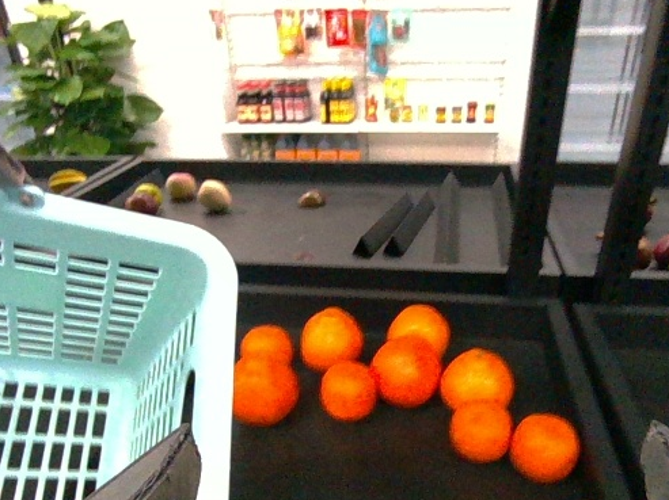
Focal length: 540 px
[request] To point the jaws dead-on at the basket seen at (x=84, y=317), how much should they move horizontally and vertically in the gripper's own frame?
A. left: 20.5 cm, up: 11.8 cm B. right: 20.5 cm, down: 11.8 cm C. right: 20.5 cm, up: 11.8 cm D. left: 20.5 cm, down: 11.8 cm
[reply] D. left: 20.5 cm, down: 11.8 cm
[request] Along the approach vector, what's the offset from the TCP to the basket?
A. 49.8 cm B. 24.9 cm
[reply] B. 24.9 cm
